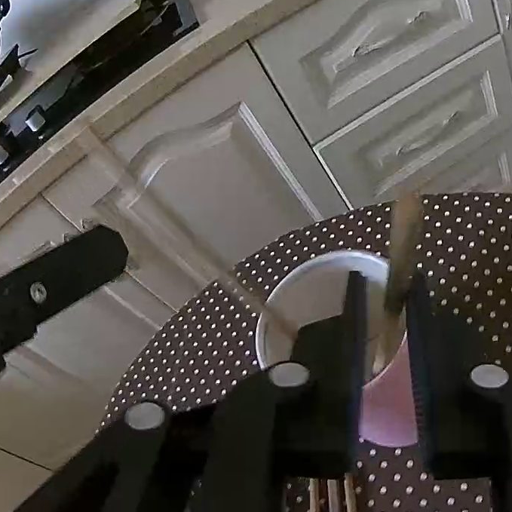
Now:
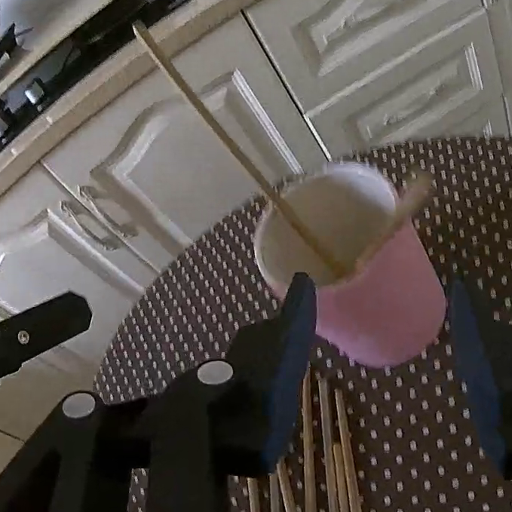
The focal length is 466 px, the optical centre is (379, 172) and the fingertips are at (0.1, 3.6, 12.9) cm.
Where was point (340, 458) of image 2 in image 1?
out of view
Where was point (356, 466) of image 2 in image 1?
out of view
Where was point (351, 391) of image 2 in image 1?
[360, 471]
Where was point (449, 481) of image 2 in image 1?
out of view
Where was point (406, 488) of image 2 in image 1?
out of view
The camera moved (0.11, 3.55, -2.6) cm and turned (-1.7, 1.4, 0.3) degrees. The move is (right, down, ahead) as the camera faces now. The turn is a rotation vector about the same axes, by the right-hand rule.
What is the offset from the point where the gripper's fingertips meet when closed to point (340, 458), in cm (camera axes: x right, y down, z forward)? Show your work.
In image 1: out of view, so can't triangulate
Depth by eye ~ 24.0 cm
Right of the camera ~ -2.3 cm
Down from the camera ~ 17.2 cm
From the fingertips = (right, down, depth) - fingertips = (-2.3, 17.2, 24.0) - (0.1, 3.6, 12.9) = (-2.4, 13.6, 11.1) cm
Is that point where the fingertips would close? no
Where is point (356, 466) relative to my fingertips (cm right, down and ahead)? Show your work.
In image 1: out of view, so can't triangulate
Depth by eye ~ 23.7 cm
Right of the camera ~ -1.4 cm
Down from the camera ~ 17.5 cm
From the fingertips = (right, down, depth) - fingertips = (-1.4, 17.5, 23.7) - (0.1, 3.6, 12.9) = (-1.5, 13.9, 10.8) cm
Is that point where the fingertips would close? no
